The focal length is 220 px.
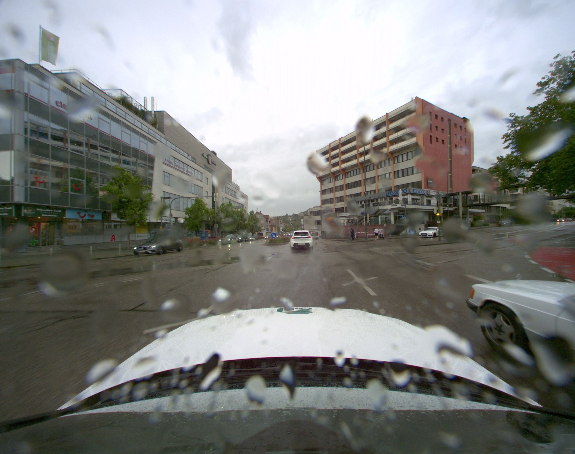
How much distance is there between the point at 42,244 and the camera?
21.1m

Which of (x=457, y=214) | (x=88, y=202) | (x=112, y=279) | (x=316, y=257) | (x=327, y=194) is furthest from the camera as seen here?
(x=327, y=194)

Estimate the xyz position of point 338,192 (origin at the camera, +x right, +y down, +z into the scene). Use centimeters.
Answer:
(1603, -1100, 7301)

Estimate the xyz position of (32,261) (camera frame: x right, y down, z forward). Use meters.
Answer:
(-17.45, 2.36, 14.50)

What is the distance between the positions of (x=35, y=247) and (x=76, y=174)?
8.95 m

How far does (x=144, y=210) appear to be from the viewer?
2481 centimetres

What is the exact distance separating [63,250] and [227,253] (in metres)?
20.2

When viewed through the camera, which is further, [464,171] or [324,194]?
[324,194]

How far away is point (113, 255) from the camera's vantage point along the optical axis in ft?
56.8

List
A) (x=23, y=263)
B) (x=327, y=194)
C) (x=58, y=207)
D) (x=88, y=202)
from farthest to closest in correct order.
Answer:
(x=327, y=194) → (x=88, y=202) → (x=58, y=207) → (x=23, y=263)

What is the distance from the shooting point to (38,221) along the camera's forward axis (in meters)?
20.9

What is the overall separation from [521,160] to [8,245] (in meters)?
46.5

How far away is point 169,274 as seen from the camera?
7.93 m

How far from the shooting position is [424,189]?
47406 millimetres

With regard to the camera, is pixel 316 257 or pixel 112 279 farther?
pixel 316 257

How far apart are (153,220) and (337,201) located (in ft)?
182

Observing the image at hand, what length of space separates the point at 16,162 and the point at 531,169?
42216 mm

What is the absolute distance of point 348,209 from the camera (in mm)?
60955

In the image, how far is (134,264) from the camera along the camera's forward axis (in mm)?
10804

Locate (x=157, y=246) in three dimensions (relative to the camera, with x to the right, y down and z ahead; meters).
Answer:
(-10.44, 1.61, 16.80)

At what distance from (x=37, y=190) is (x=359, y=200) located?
56.0 metres

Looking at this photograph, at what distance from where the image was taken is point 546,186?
1687 cm

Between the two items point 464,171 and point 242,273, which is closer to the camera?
point 242,273
